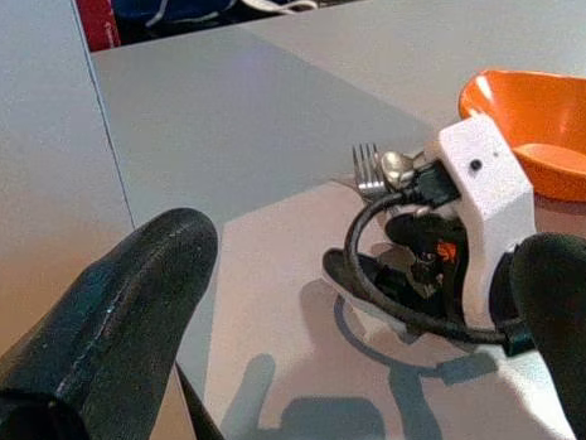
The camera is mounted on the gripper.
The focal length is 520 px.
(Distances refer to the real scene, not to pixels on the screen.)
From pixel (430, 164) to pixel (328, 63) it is 0.441 m.
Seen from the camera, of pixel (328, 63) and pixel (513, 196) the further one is pixel (328, 63).
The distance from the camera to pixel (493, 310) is 0.241 m.
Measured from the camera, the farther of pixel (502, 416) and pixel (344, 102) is pixel (344, 102).
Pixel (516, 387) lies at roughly 0.266 m from the camera.
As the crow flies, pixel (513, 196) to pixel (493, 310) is 0.056 m.
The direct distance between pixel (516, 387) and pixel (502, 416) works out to 0.021 m.
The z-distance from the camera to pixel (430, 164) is 0.239 m.
